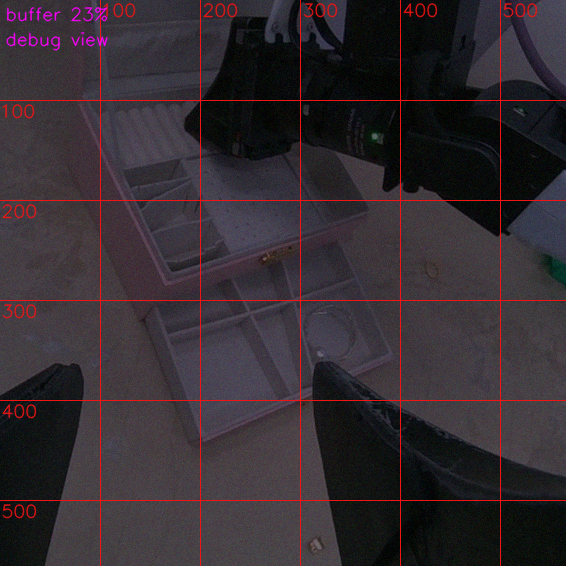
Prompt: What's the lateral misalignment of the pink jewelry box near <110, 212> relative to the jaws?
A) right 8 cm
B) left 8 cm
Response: B

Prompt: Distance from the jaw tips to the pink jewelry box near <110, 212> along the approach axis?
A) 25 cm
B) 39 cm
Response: A

